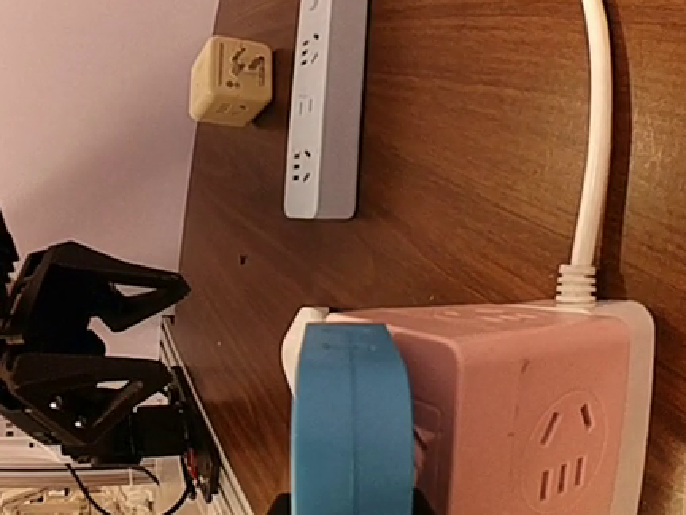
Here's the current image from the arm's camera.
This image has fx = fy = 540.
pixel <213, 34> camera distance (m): 0.598
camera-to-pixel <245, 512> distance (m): 0.462
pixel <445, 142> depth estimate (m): 0.239
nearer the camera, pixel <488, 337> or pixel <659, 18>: pixel <488, 337>
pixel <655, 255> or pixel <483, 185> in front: pixel <655, 255>
